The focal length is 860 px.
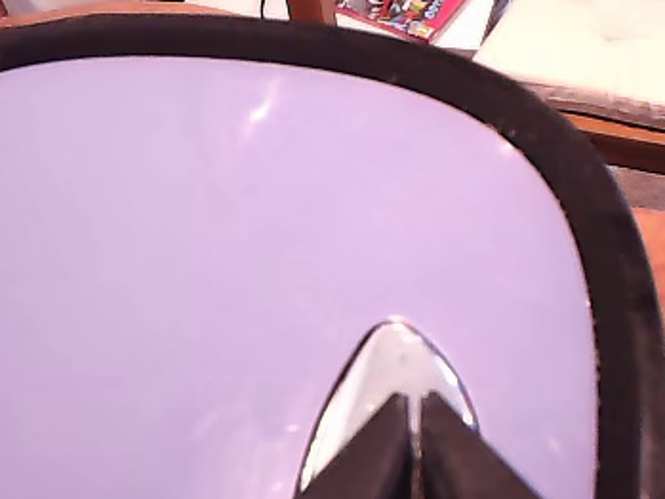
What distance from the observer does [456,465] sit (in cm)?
10.5

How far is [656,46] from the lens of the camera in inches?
34.20

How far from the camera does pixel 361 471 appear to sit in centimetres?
10.5

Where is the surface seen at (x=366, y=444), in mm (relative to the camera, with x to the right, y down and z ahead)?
(4, 25, 113)

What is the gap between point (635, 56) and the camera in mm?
867

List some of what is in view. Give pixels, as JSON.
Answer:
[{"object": "metal button", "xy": [391, 370]}, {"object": "glare-washed lid", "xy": [145, 320]}]

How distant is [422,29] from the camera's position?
102.7 cm

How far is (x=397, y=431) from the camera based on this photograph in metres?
0.117

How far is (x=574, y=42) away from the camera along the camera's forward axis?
895mm

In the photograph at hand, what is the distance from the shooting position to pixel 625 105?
33.09 inches
